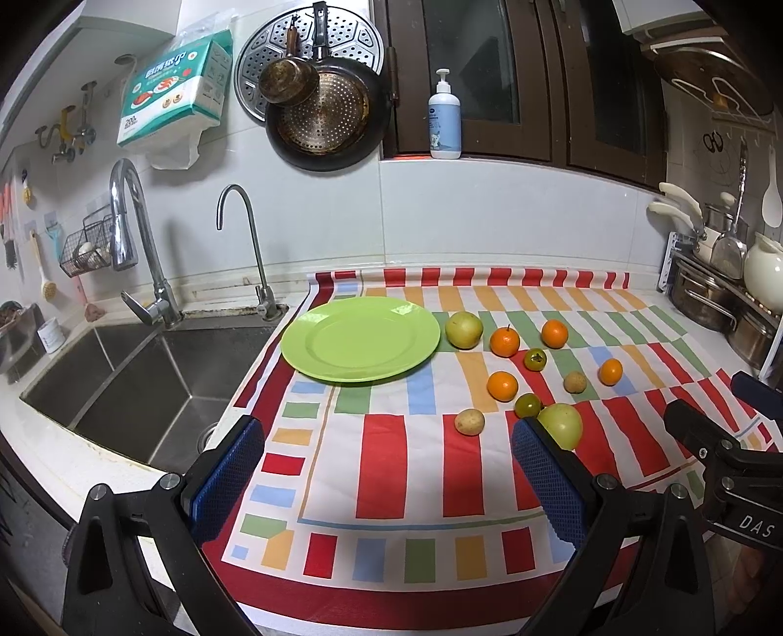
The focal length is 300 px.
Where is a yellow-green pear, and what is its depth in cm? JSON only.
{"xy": [463, 330], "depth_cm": 37.7}
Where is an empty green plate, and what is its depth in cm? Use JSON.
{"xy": [359, 339], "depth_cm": 42.6}
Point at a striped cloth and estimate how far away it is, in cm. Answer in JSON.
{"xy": [441, 465], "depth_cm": 24.8}
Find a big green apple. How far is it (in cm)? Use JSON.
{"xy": [563, 424], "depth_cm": 22.6}
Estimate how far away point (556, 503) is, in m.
0.068
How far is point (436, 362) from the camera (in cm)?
37.8
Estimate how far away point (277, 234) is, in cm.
56.3
